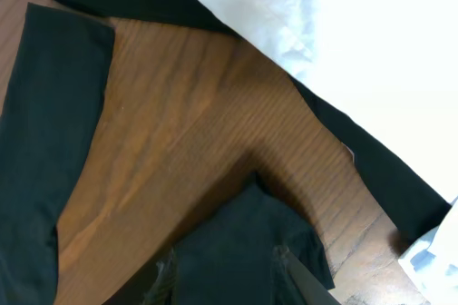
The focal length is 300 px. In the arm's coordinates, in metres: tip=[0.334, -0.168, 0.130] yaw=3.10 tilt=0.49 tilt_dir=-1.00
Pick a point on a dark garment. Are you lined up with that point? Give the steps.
Dark garment: pixel (0, 279)
Going straight down, the gripper lands at: (277, 200)
Offset right in the picture ≈ -0.299 m
Offset up in the picture ≈ -0.106 m
Picture right, in the arm's axes = (cos(yaw), sin(yaw)) = (cos(3.10), sin(3.10)) = (-0.999, 0.042)
Picture up, in the arm's axes = (-sin(yaw), cos(yaw)) = (-0.042, -0.999)
Move = offset right × picture right + offset up × picture up = -0.299 × (-0.999, 0.042) + (-0.106) × (-0.042, -0.999) = (0.303, 0.093) m
Target = tip + move = (0.334, -0.168) + (0.303, 0.093) = (0.637, -0.075) m
Distance to move = √(0.303² + 0.093²) = 0.317 m
Lined up (within 0.02 m)? 0.317 ≥ 0.02, so no
